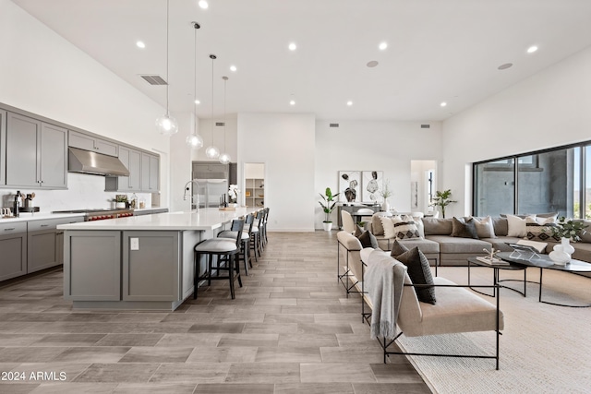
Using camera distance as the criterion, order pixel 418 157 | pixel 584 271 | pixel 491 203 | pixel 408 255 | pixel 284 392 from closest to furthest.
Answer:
pixel 284 392 < pixel 408 255 < pixel 584 271 < pixel 491 203 < pixel 418 157

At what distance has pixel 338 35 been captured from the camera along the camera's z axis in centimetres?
430

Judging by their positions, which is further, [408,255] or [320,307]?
[320,307]

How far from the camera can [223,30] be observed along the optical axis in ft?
13.7

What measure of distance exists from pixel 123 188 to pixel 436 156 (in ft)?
32.3

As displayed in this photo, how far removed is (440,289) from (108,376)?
2549 mm

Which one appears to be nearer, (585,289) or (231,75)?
(585,289)

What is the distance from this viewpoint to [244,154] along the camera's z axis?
8.33 m

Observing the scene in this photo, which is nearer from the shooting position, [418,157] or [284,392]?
[284,392]

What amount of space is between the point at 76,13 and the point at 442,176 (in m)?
10.3

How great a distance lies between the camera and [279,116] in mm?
8367

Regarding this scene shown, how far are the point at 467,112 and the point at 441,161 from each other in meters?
1.89

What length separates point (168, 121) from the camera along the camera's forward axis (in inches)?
147

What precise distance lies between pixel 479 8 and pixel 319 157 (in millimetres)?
5892

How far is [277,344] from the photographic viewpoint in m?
2.07

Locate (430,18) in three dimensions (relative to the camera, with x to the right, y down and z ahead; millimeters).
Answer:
(2070, -2727, 3867)

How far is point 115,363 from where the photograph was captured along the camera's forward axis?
1828 mm

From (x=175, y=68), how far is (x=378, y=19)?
4.15 meters

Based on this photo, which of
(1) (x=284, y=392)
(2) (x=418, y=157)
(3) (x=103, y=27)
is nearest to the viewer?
(1) (x=284, y=392)

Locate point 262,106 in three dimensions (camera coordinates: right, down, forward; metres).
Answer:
(-1.00, -2.76, 7.71)

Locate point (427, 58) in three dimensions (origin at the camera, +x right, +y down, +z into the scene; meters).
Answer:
(2.62, -2.76, 5.04)

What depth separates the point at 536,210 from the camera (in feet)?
19.8

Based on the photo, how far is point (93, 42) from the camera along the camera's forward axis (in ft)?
14.9
